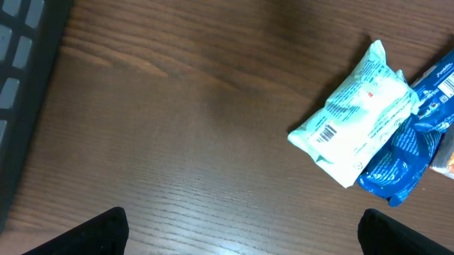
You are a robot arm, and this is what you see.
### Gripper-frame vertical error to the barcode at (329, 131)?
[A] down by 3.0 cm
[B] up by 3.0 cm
A

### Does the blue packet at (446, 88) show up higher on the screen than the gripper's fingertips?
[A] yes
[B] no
A

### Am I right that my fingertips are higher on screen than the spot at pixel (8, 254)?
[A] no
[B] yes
B

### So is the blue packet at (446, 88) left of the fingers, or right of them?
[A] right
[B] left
A

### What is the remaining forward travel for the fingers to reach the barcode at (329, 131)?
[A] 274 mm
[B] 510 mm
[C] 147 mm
C

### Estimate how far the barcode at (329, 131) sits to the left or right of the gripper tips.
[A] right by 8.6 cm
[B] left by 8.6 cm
A

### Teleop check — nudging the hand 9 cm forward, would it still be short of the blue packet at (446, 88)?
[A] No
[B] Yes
B

